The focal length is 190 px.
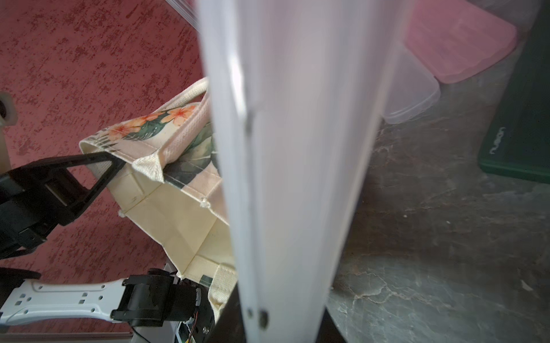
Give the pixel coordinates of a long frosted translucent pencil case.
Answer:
(292, 148)

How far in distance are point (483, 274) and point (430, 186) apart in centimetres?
8.8

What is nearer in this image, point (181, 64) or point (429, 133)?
point (429, 133)

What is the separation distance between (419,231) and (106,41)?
0.877 meters

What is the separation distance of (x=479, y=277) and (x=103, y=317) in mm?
528

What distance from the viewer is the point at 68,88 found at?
0.536 m

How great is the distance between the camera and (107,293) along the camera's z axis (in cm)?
35.2

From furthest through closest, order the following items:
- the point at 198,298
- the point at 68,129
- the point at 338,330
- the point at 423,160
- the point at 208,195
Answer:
the point at 68,129
the point at 198,298
the point at 423,160
the point at 208,195
the point at 338,330

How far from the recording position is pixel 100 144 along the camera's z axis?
19.0 centimetres

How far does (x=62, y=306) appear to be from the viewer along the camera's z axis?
0.342 meters

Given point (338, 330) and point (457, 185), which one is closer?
point (338, 330)

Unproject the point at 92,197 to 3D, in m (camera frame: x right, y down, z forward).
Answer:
(-0.206, 0.031, 0.222)

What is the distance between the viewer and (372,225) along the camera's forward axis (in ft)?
0.834

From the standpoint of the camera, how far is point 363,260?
24.4cm

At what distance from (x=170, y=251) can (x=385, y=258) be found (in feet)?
0.928

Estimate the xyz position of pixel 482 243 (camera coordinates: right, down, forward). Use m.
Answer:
(0.198, 0.066, 0.180)

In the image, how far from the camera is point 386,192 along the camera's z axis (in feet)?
0.849

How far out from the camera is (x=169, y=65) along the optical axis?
694 mm
